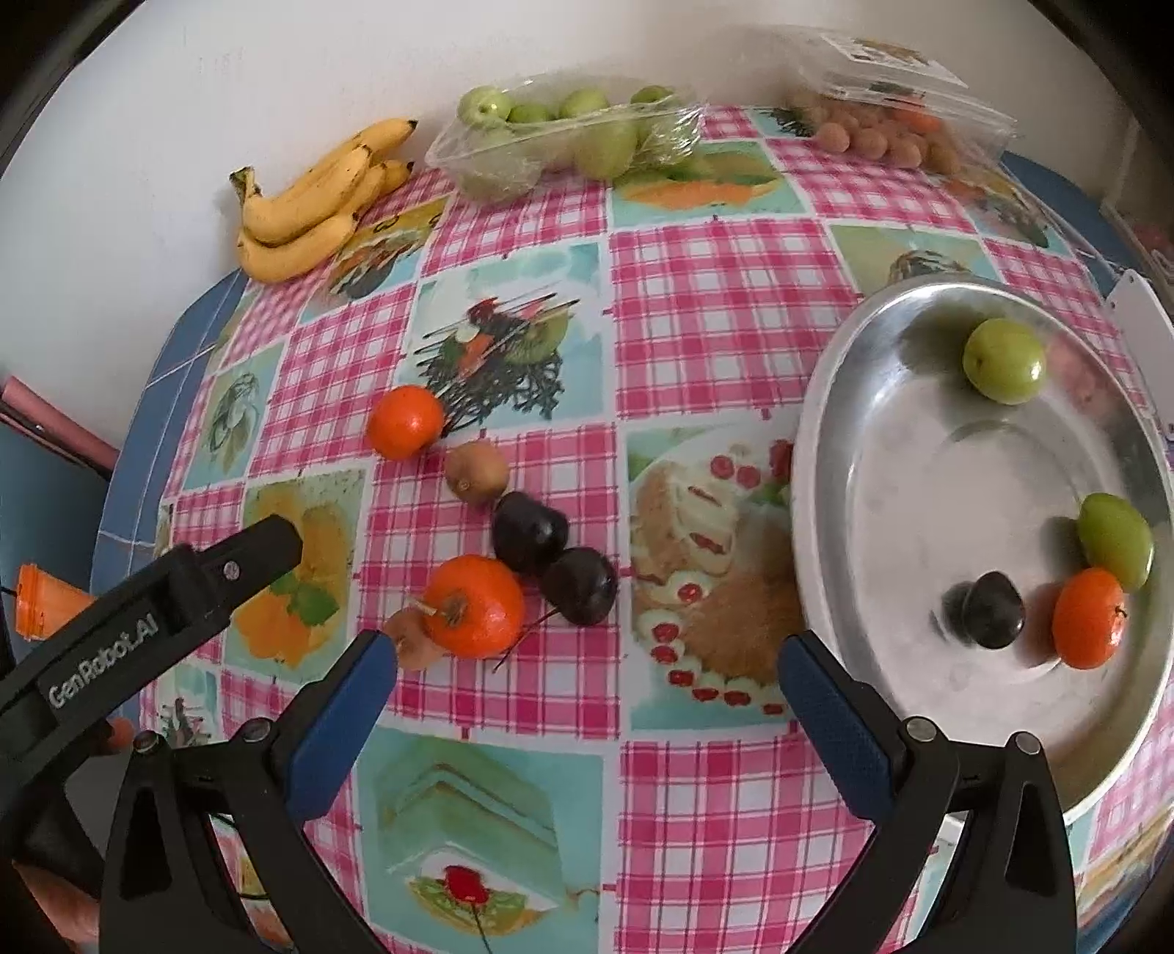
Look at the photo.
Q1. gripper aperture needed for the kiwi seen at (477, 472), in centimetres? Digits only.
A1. 2.5

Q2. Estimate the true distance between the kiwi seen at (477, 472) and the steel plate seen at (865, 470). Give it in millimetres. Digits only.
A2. 150

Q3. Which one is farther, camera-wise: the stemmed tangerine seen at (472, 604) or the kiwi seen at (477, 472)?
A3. kiwi

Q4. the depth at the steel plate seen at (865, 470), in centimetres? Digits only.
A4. 14.9

